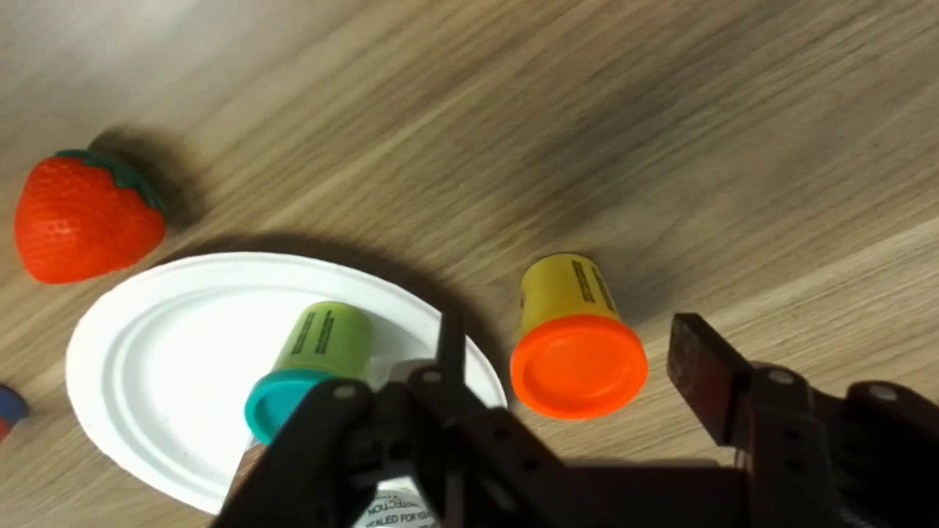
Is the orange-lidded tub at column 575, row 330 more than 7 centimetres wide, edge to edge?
No.
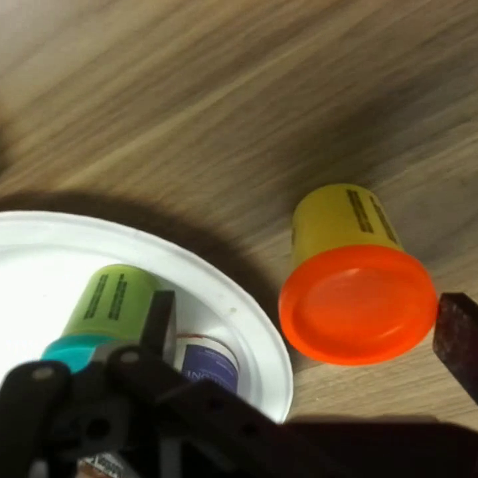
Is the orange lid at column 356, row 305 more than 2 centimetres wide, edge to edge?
Yes.
